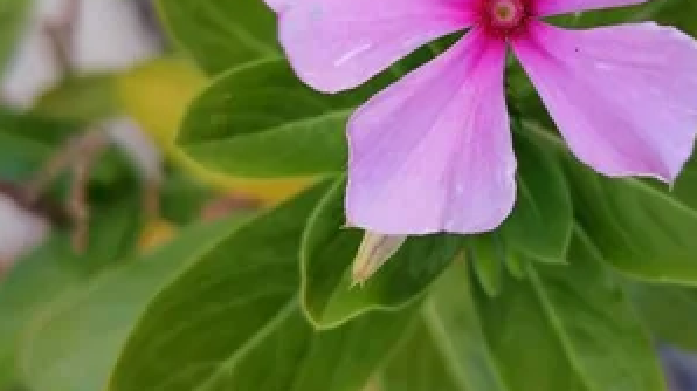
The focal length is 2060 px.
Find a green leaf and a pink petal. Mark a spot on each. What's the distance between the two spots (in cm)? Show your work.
Green leaf: pixel (232, 366), depth ≈ 22.9 cm
Pink petal: pixel (359, 8), depth ≈ 19.1 cm
Offset across the image ≈ 4.2 cm
Depth offset = 22.9 - 19.1 = 3.8 cm
Distance = √(offset across the image² + depth offset²) = √(4.2² + 3.8²) = 5.7 cm
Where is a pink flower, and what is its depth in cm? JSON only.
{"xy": [459, 92], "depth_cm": 19.5}
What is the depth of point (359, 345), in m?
0.23
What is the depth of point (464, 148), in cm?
19.2
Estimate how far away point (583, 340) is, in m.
0.23
